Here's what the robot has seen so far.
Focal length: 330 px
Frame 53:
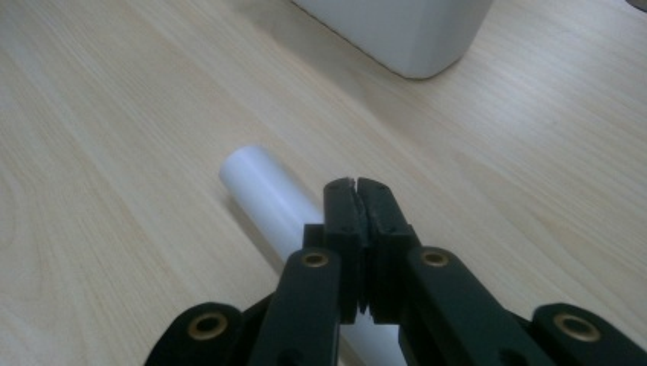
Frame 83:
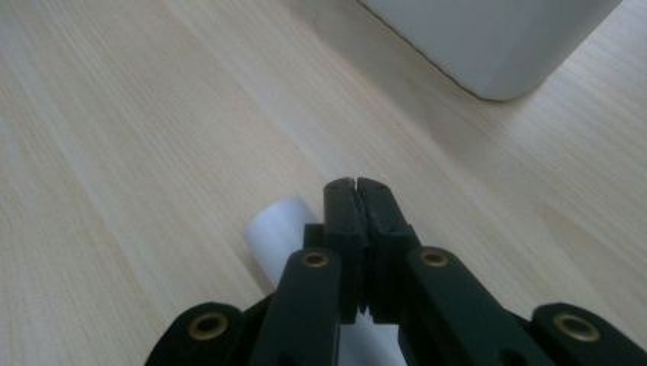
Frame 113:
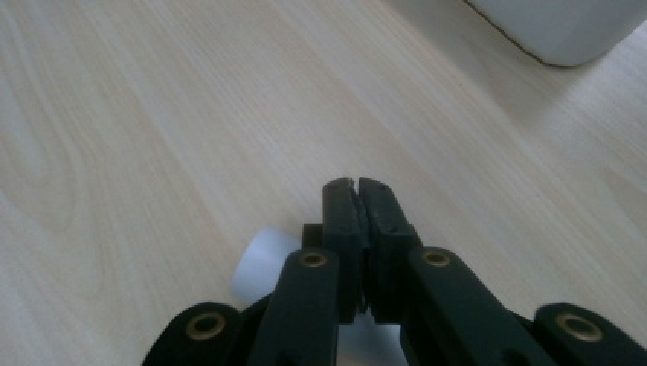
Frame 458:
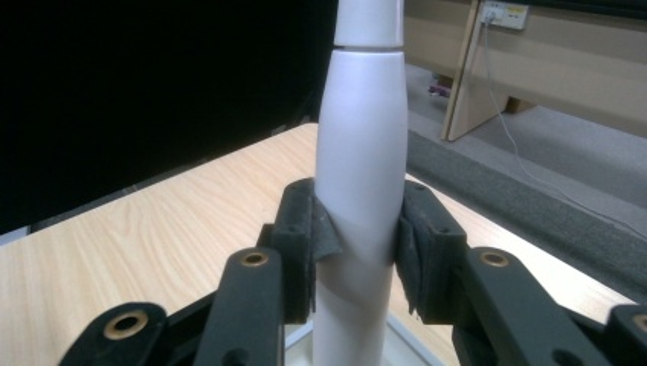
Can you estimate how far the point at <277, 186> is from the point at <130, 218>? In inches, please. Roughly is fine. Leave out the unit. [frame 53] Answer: 3
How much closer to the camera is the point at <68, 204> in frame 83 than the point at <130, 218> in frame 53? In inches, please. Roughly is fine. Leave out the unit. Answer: 1
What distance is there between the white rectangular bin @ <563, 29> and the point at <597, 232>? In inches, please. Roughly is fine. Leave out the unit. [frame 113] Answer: 3
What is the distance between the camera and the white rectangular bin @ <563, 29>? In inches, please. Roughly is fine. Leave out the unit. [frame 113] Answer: 6
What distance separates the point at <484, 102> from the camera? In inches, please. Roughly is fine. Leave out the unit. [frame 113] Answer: 6
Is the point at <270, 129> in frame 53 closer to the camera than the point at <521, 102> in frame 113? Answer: No
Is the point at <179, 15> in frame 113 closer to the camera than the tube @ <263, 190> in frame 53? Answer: No
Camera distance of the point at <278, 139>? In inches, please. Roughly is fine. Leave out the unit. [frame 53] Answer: 7
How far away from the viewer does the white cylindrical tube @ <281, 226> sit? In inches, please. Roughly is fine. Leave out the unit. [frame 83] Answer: 4
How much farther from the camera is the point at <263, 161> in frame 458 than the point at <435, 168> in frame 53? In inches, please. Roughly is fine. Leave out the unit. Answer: 13
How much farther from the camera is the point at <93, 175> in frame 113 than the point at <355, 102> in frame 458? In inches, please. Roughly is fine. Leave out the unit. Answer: 2
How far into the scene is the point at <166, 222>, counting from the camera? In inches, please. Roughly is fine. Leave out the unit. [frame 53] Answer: 6
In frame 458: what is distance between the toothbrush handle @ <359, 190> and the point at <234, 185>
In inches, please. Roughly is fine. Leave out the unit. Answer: 16
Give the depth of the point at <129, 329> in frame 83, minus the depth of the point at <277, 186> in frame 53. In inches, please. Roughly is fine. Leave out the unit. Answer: -1
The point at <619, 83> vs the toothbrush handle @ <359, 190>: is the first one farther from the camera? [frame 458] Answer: Yes
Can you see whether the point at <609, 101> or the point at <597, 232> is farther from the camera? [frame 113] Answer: point at <609, 101>
